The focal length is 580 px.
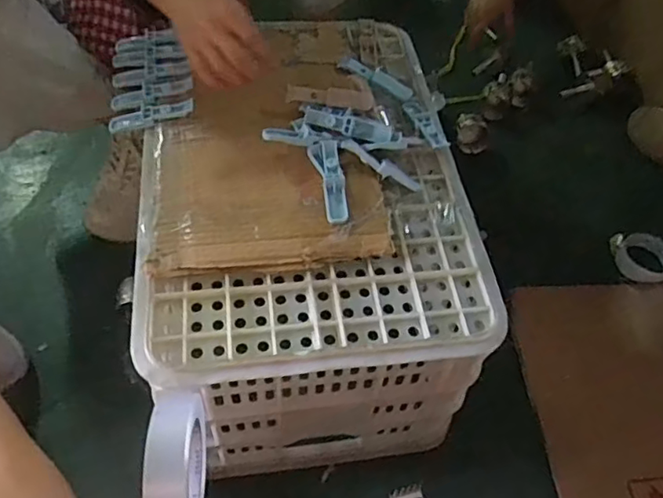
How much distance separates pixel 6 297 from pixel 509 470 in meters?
0.75

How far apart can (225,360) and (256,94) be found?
1.122ft

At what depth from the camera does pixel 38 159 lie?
3.358ft

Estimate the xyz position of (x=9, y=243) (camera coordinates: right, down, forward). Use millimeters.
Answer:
(-496, -8, 916)

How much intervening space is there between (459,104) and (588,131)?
273 mm

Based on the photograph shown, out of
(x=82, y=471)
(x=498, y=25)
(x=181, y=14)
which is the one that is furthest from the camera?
(x=498, y=25)

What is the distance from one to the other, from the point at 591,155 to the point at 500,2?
38.1 centimetres

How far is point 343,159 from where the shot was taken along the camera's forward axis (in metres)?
0.64

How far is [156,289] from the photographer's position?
545 mm

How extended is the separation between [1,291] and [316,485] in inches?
21.24

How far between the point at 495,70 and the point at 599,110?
0.24 meters

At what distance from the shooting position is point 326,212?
0.60 m

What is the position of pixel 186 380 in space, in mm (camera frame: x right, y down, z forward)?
(-123, 111, 499)

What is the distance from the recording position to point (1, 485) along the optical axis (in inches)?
21.95

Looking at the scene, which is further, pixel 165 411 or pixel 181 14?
pixel 181 14

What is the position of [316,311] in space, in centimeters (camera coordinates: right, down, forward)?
(-1.4, 5.9, 55.1)

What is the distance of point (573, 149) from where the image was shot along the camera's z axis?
1176 mm

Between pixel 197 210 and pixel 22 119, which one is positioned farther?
pixel 22 119

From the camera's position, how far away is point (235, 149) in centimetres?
65.4

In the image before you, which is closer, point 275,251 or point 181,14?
point 275,251

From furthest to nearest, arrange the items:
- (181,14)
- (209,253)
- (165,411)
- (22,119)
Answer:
(22,119), (181,14), (209,253), (165,411)

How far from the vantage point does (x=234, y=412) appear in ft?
1.94

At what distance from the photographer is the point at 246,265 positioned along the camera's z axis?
555mm
